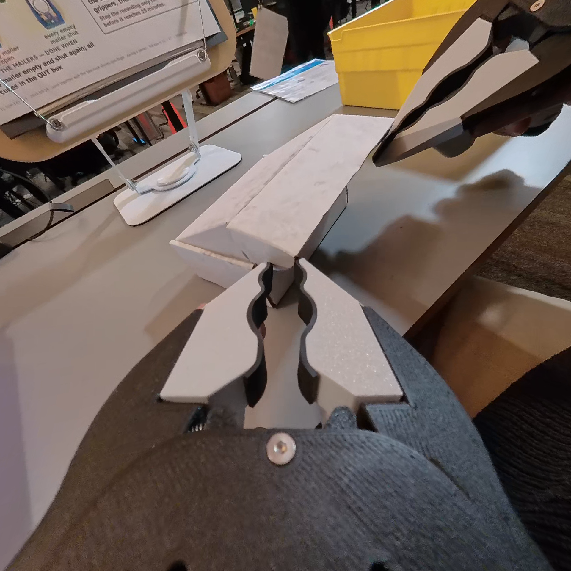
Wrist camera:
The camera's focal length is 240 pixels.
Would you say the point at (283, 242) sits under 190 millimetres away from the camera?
yes
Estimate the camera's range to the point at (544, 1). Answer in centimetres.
13.9 centimetres
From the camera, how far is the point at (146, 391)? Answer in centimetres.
6.5 centimetres
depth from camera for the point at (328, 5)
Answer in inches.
88.5 inches
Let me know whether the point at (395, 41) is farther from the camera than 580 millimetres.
no
